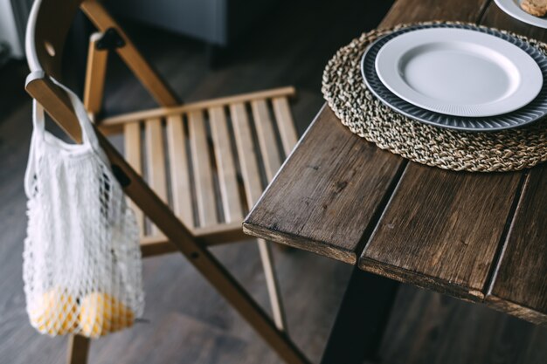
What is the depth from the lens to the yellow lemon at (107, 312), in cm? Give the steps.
Edges: (79, 316), (134, 316)
Actual span across the view ≈ 8.9 cm
Span in the image = 134 - 79 = 55 px
Focal length ≈ 620 px
Depth = focal length × actual span / span in the image = 620 × 8.9 / 55 = 100.3 cm
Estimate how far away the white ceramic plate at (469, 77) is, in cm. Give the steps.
Edges: (374, 59), (543, 83)
Actual span across the view ≈ 23.7 cm
Span in the image = √((543 - 374)² + (83 - 59)²) = 171 px
Depth = focal length × actual span / span in the image = 620 × 23.7 / 171 = 85.9 cm
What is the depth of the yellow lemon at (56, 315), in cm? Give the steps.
Edges: (28, 313), (76, 313)
Actual span across the view ≈ 7.7 cm
Span in the image = 76 - 28 = 48 px
Depth = focal length × actual span / span in the image = 620 × 7.7 / 48 = 99.5 cm
